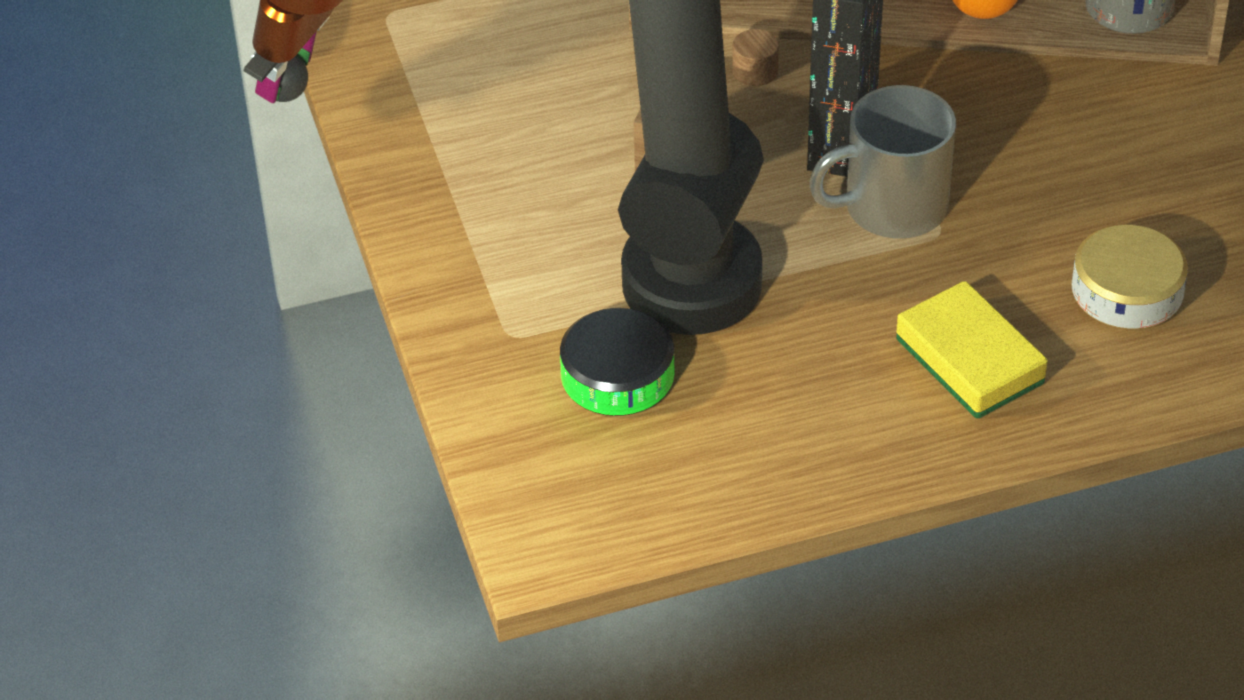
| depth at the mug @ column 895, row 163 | 2.2m. |
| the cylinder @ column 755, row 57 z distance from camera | 2.3m. |
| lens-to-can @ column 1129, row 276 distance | 2.2m. |
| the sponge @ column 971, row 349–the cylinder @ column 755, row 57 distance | 0.4m. |
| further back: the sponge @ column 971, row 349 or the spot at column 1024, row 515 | The spot at column 1024, row 515. |
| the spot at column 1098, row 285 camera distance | 2.2m. |
